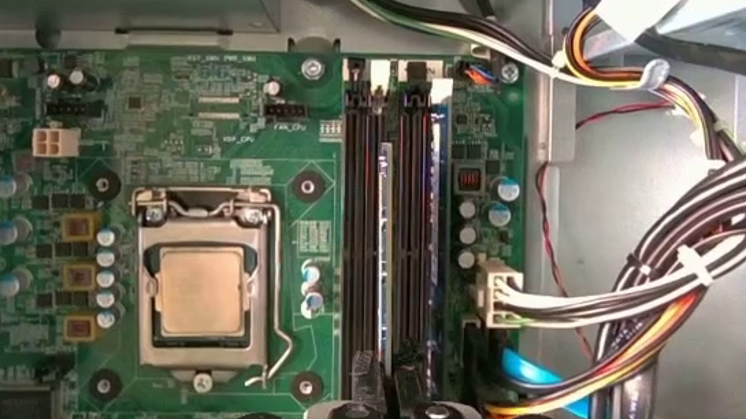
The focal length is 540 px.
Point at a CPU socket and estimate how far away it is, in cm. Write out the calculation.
Pixel: (210, 245)
Opposite edges: (206, 188), (206, 370)
Size in the image = 370 - 188 = 182 px
Actual size ≈ 6.7 cm
Distance from the camera = focal length * actual size / size in the image = 540 * 6.7 / 182 = 19.9 cm
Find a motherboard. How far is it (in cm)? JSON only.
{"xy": [170, 238], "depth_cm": 19.6}
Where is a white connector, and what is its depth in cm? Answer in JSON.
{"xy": [51, 143], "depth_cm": 18.8}
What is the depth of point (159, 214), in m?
0.198
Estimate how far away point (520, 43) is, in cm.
19.3
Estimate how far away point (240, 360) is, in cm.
19.9
